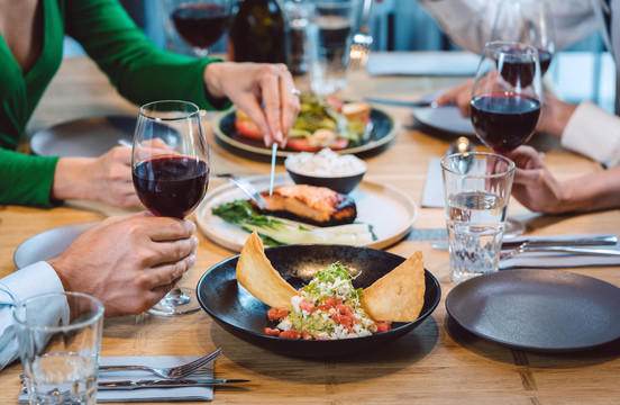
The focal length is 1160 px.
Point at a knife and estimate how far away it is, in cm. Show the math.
Pixel: (165, 384)
Edges: (98, 385), (248, 380)
Span in the image = sqrt((248 - 98)**2 + (385 - 380)**2) = 150 px
True span ~ 14.0 cm
Distance from the camera = focal length * true span / span in the image = 1160 * 14.0 / 150 = 108.3 cm
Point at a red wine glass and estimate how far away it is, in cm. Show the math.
Pixel: (170, 174)
Edges: (167, 100), (176, 314)
Span in the image = sqrt((176 - 167)**2 + (314 - 100)**2) = 214 px
True span ~ 21.7 cm
Distance from the camera = focal length * true span / span in the image = 1160 * 21.7 / 214 = 117.6 cm
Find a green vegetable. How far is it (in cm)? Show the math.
Pixel: (289, 228)
Edges: (213, 214), (375, 239)
Span in the image = sqrt((375 - 213)**2 + (239 - 214)**2) = 164 px
True span ~ 19.8 cm
Distance from the camera = focal length * true span / span in the image = 1160 * 19.8 / 164 = 140.0 cm
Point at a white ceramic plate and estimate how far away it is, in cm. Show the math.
Pixel: (366, 200)
Edges: (195, 214), (416, 209)
Span in the image = sqrt((416 - 195)**2 + (214 - 209)**2) = 221 px
True span ~ 28.3 cm
Distance from the camera = focal length * true span / span in the image = 1160 * 28.3 / 221 = 148.5 cm
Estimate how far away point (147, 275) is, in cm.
117.7
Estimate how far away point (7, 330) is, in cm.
110.3
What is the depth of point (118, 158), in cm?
148.2
